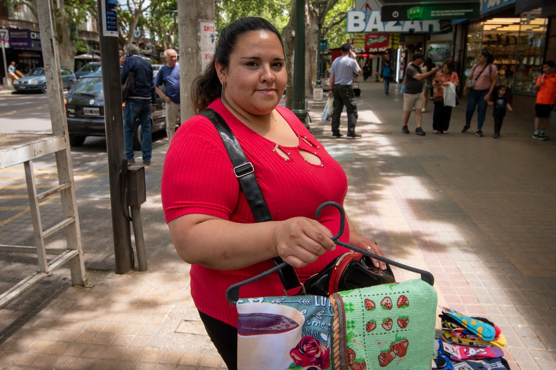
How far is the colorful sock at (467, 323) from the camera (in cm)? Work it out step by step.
Endpoints: (443, 307), (495, 337)
Real span ~ 37.2 cm
Apparent span = sqrt((495 - 443)**2 + (337 - 307)**2) = 60 px
Focal length ~ 480 px
Depth = focal length * real span / apparent span = 480 * 37.2 / 60 = 297.6 cm
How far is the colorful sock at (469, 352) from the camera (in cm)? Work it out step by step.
Endpoints: (443, 350), (503, 356)
Real span ~ 34.7 cm
Apparent span = sqrt((503 - 443)**2 + (356 - 350)**2) = 60 px
Depth = focal length * real span / apparent span = 480 * 34.7 / 60 = 277.6 cm
